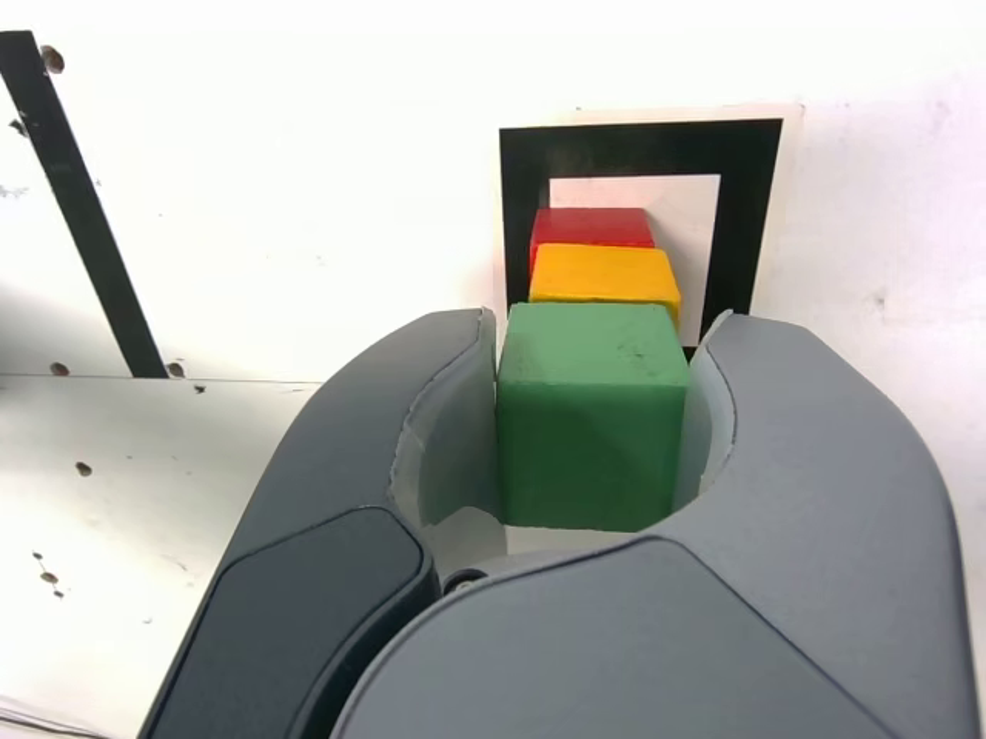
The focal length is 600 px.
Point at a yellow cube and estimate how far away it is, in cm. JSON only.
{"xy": [573, 273], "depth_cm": 17.5}
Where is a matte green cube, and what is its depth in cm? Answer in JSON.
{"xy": [601, 470], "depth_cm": 12.3}
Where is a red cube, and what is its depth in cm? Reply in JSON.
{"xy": [613, 227], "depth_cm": 20.7}
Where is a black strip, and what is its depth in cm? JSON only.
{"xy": [111, 288], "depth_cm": 27.2}
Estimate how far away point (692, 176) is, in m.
0.22
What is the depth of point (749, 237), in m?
0.23
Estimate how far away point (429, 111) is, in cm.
21.7
